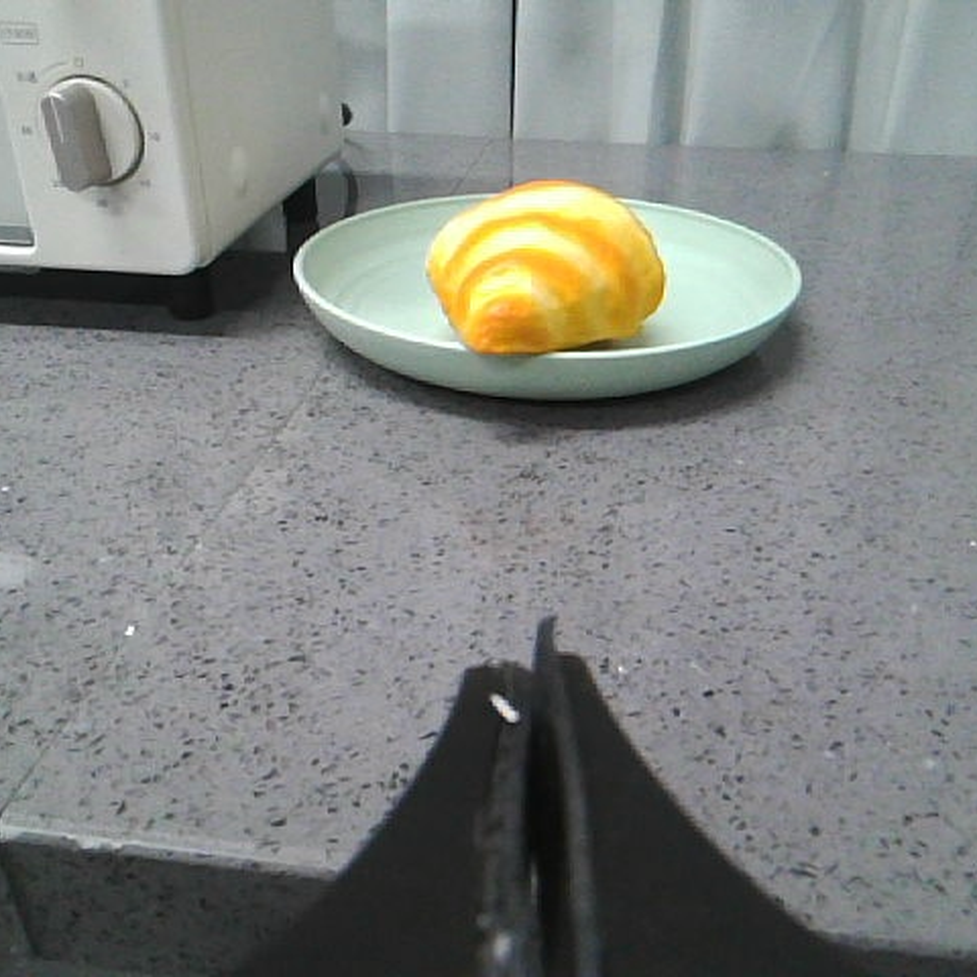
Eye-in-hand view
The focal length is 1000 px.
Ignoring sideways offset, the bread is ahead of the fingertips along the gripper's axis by 8 inches.
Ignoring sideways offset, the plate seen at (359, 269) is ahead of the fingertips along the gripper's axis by 13 inches.
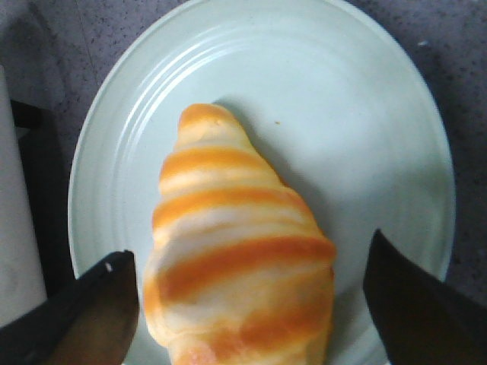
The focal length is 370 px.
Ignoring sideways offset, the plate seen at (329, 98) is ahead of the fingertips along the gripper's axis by 3 inches.
